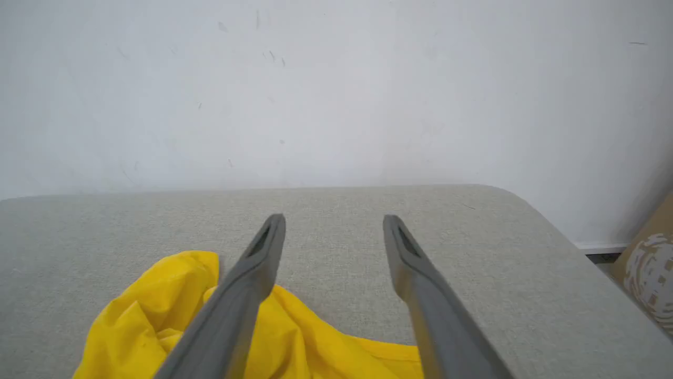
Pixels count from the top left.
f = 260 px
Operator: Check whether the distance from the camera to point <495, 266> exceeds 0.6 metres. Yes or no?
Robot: no
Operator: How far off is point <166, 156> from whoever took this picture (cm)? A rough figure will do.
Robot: about 58 centimetres
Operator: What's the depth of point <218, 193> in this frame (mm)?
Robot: about 464 millimetres
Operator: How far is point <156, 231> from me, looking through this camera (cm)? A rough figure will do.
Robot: about 35 centimetres
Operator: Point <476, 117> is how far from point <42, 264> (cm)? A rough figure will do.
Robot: about 72 centimetres
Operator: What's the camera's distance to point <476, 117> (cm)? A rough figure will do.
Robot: about 52 centimetres
